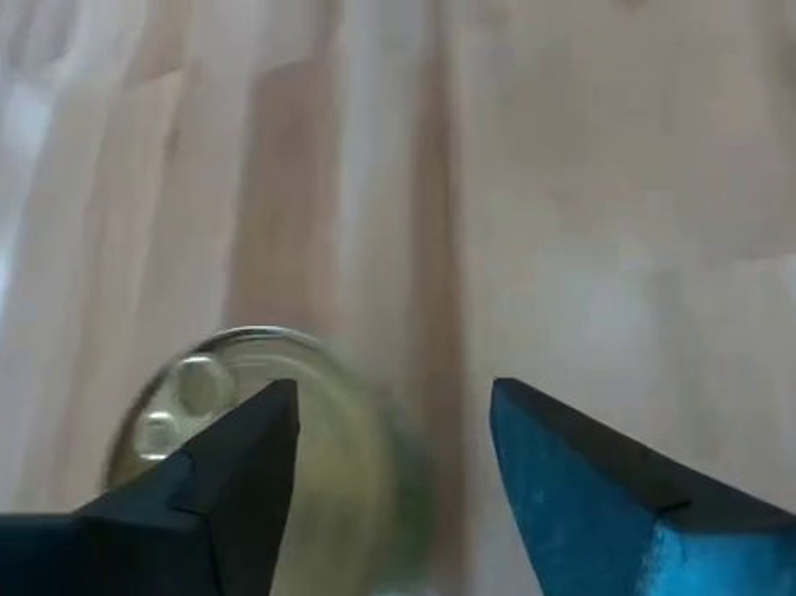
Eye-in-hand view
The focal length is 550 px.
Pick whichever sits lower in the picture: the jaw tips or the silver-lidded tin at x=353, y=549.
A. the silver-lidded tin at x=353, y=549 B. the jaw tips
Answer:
A
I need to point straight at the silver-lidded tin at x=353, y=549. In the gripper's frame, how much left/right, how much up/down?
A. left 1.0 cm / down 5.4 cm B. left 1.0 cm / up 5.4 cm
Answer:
A
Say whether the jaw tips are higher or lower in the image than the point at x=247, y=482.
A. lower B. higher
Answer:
B
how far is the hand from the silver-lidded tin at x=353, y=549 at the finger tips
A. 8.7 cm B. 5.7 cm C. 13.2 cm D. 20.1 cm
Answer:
B
